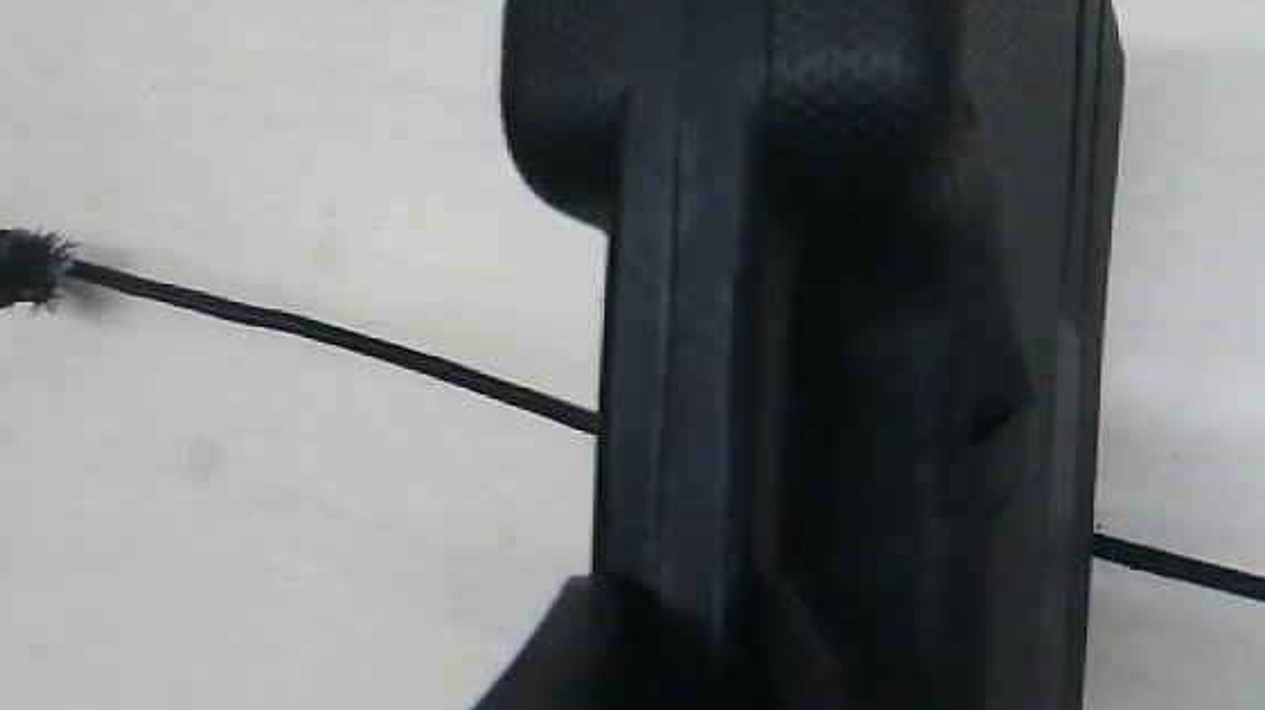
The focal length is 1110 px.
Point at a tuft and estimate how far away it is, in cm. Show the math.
Pixel: (12, 267)
Opposite edges: (7, 231), (7, 307)
Span in pixels = 307 - 231 = 76 px
Physical span ≈ 2.8 cm
Distance = focal length · physical span / span in pixels = 1110 · 2.8 / 76 = 40.9 cm
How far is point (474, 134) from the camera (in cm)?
34.7
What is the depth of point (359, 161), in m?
0.361
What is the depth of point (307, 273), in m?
0.368
